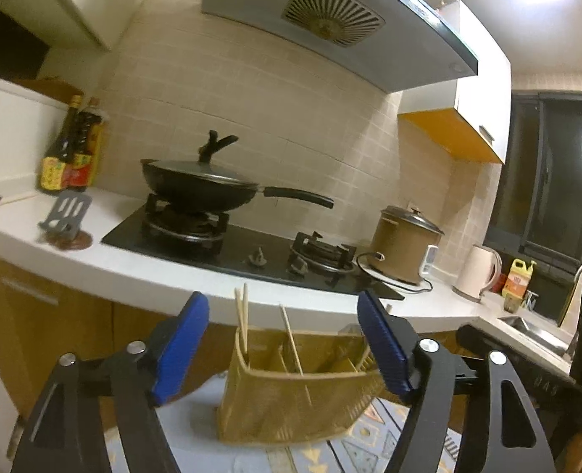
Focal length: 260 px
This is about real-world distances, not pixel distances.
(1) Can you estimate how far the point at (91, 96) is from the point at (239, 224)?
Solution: 77.7 centimetres
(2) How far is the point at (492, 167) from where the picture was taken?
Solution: 113.4 centimetres
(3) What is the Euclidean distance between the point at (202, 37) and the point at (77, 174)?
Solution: 65.8 centimetres
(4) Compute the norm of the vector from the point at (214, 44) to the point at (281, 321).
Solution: 95.0 centimetres
